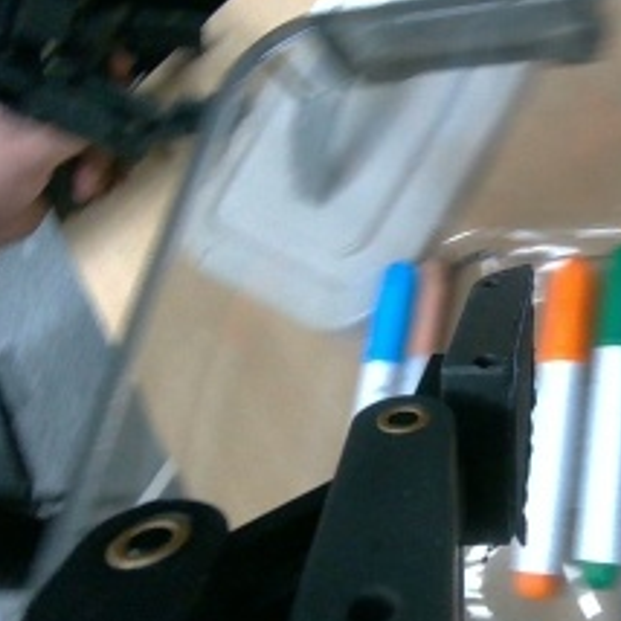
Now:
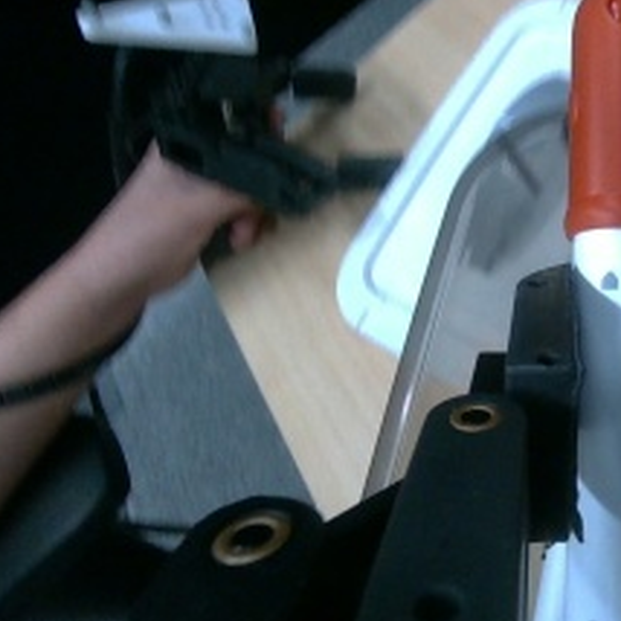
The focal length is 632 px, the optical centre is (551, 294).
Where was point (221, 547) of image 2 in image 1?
on the gripper
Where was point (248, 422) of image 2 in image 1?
hidden
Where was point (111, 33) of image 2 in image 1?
out of view
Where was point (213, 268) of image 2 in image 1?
[67, 221]
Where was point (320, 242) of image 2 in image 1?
[170, 188]
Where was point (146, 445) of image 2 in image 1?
[54, 437]
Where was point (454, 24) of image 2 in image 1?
out of view
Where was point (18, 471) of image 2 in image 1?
out of view
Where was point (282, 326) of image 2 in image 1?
[133, 271]
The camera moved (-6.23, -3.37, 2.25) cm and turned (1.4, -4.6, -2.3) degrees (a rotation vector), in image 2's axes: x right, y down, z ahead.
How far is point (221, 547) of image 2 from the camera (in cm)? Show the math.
In image 1: it moves with the camera, so can't triangulate
Depth by eye ≈ 5.8 cm
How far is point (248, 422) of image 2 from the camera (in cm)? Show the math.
In image 1: hidden, so can't triangulate
Depth by eye ≈ 119.7 cm
